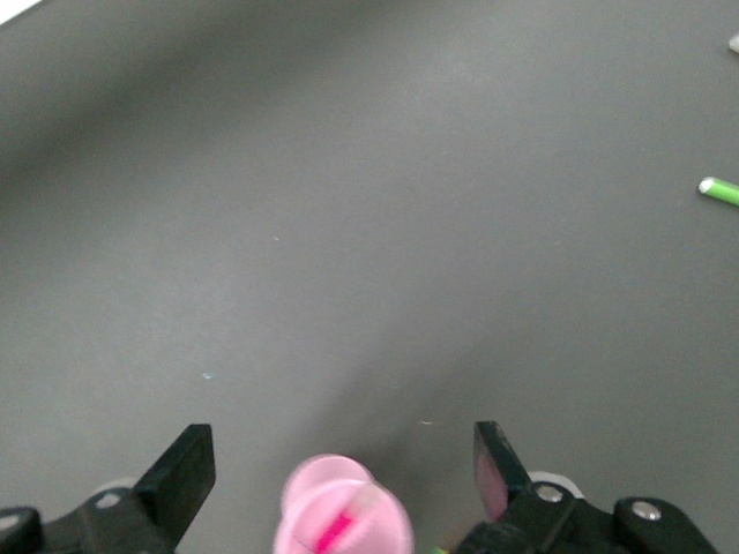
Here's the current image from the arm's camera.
How far are you from the pink marker near (x=335, y=532)? Measure from the fingertips. Give it in centimetres. Format: JSON Answer: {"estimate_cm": 20.0}
